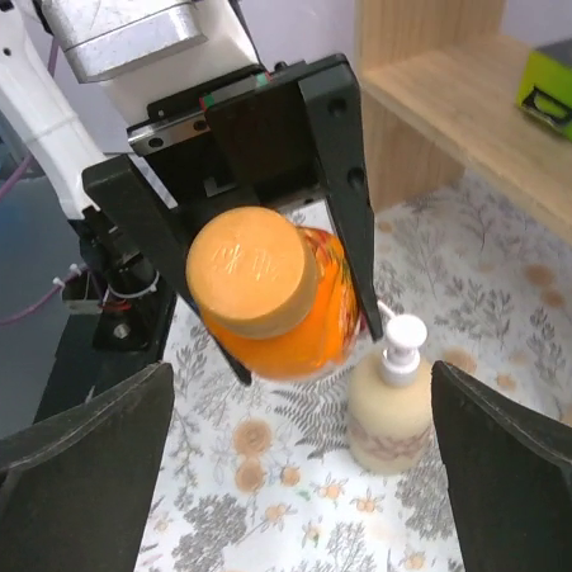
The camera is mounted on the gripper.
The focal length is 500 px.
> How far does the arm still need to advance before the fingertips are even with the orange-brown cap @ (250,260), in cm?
2.5
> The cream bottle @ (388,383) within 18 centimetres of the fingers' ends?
no
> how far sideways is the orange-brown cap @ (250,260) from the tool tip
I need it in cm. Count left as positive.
+1.5
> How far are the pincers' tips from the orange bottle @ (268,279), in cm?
3.0
